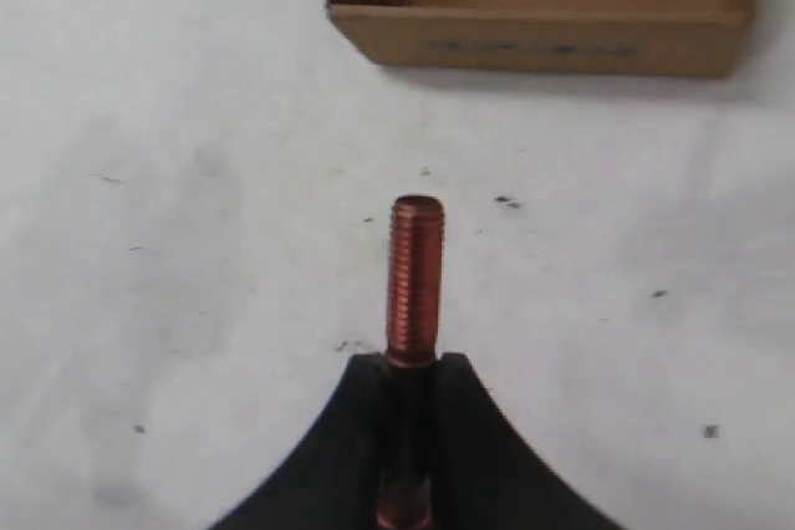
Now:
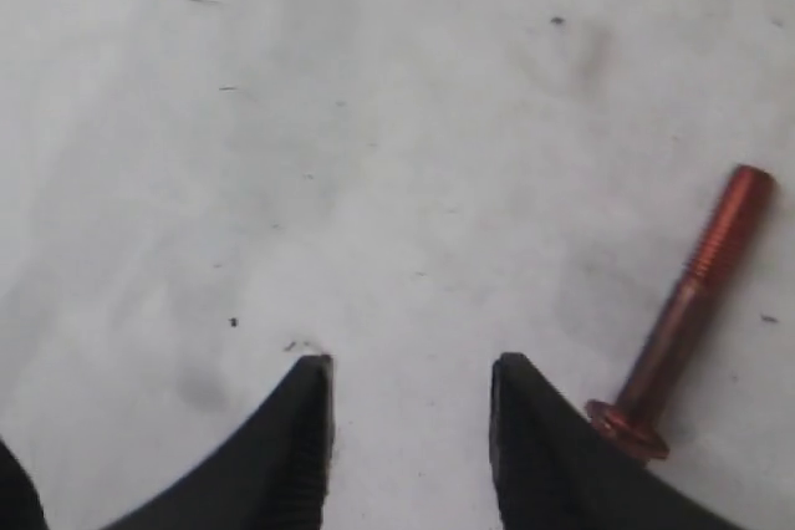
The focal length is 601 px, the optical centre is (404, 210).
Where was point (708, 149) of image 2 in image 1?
[474, 299]
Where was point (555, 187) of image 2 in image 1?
hidden
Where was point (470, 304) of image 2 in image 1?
hidden
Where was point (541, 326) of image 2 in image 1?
hidden
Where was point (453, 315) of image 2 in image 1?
hidden
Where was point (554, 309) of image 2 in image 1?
hidden
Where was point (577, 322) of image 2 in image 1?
hidden
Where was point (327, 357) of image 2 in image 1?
on the gripper
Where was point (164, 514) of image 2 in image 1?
on the gripper
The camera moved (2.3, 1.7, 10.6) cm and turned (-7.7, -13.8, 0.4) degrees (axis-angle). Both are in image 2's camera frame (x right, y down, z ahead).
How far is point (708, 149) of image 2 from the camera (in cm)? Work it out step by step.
In image 1: (474, 299)
Lens distortion: small
Without the rotation = (474, 299) rotated by (7.7, 13.8, -0.4) degrees = (627, 219)
Shift in x = 627 − 708 = -81 px
Pixels from centre = 627 − 404 = 223 px
Depth = (focal length × move right − pixels from centre × move ahead) / shift = (601 × 2.3 − 223 × 10.6) / (-81) = (1382.3 − 2363.8) / (-81) = -981.5 / (-81) = 12.1 cm
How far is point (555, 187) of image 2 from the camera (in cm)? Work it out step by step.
In image 1: hidden, so can't triangulate
Depth by eye ≈ 14.9 cm
